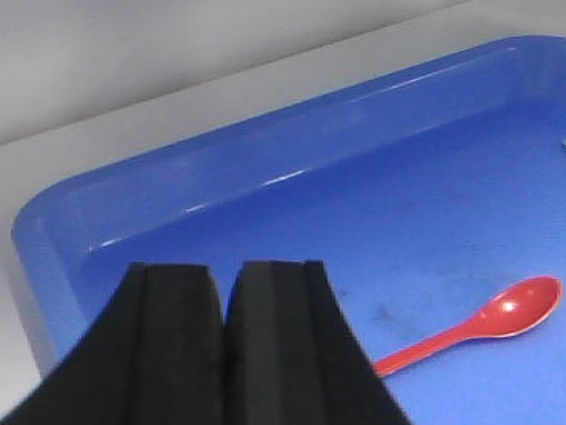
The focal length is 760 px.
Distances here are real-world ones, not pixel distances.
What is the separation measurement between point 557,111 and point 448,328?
18.6 cm

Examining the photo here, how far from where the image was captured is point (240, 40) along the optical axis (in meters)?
0.523

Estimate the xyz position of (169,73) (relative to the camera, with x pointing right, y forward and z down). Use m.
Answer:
(-0.077, 0.507, -0.094)

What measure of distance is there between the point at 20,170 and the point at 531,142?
0.932ft

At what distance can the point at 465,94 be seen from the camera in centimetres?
43.1

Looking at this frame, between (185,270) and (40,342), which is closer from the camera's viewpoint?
(185,270)

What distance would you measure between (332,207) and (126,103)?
7.73 inches

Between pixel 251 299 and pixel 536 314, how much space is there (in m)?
0.207

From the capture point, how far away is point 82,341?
9.7 centimetres

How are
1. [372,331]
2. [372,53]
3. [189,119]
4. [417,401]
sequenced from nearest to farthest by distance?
[417,401]
[372,331]
[189,119]
[372,53]

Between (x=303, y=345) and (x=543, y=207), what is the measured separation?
282 millimetres

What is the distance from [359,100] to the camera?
406 mm

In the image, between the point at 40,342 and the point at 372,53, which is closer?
the point at 40,342

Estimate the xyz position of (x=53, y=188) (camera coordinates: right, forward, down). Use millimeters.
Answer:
(-107, 350, -11)

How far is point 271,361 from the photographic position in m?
0.097

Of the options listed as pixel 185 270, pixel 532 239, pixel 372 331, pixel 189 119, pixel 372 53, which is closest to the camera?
pixel 185 270

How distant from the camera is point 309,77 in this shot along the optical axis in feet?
1.647

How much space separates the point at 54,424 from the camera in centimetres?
8.0

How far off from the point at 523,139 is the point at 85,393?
14.14 inches

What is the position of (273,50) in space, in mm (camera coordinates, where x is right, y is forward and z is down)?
(-7, 540, -117)

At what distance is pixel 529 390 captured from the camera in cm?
27.2

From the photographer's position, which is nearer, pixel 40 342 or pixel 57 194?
pixel 40 342

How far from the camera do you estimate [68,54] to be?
464 mm
